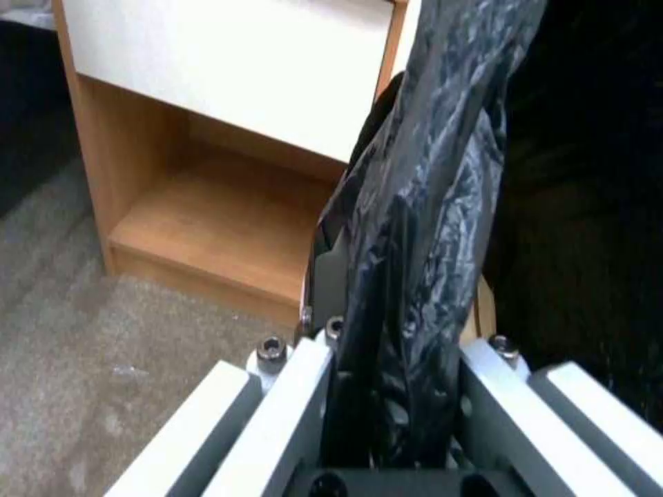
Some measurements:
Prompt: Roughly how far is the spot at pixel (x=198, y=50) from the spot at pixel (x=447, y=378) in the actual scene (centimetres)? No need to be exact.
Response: Straight line: 38 cm.

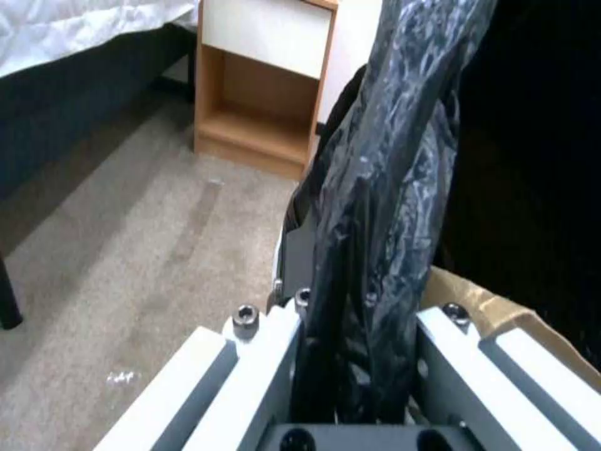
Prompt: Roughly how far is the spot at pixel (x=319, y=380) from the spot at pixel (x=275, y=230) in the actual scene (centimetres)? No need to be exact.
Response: Straight line: 76 cm.

